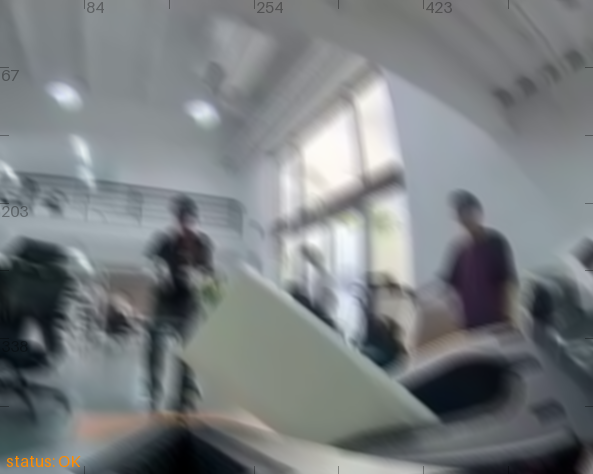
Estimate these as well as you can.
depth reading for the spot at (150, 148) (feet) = 20.0
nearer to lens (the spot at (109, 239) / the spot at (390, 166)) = spot at (390, 166)
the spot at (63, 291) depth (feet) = 5.0
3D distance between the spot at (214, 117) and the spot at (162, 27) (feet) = 6.9
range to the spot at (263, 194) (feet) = 20.9
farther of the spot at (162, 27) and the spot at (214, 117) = spot at (214, 117)
